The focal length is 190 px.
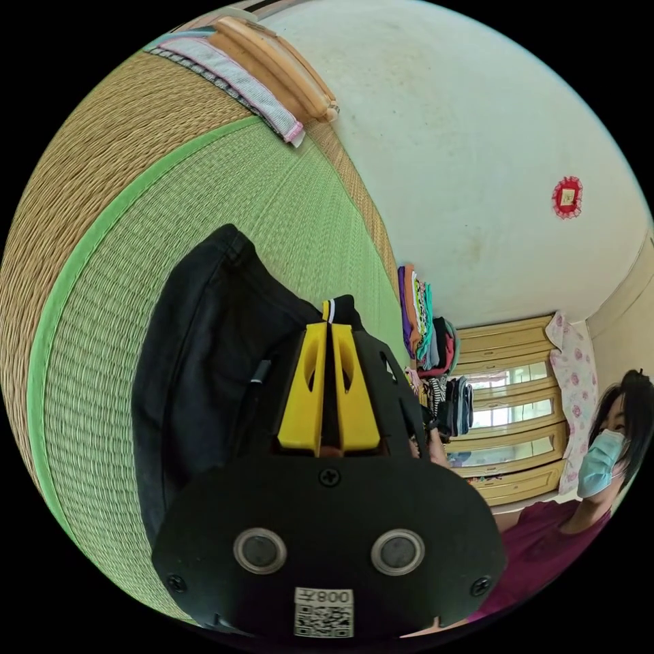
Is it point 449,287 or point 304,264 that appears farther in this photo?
point 449,287

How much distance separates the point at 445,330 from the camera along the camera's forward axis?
7.047ft

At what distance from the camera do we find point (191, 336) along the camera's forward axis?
0.449 feet

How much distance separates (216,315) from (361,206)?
3.032 feet

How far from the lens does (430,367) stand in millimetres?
2148

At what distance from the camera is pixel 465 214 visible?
39.61 inches

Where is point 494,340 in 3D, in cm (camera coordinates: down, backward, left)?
(11.3, -224.8, -246.0)

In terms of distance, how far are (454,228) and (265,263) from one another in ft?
5.00

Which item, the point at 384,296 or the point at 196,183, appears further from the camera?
the point at 384,296

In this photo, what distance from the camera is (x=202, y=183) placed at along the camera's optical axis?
165mm

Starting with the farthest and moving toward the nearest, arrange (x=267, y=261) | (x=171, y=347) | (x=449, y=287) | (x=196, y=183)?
1. (x=449, y=287)
2. (x=267, y=261)
3. (x=196, y=183)
4. (x=171, y=347)

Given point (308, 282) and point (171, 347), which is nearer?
point (171, 347)

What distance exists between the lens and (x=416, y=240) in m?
1.34

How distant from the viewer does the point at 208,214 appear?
6.99 inches

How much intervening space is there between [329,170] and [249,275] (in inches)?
24.81

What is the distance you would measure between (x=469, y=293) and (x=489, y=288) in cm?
24.9

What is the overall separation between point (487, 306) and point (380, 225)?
195.1 centimetres

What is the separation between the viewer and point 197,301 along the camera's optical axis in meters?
0.14

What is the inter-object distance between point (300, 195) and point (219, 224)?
25.6 centimetres

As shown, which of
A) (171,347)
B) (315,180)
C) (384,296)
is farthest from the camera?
(384,296)

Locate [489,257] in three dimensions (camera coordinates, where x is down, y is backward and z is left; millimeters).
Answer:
(-686, -1288, -1434)

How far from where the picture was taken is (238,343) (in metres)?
0.18

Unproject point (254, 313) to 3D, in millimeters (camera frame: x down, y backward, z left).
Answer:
(-23, -203, 84)
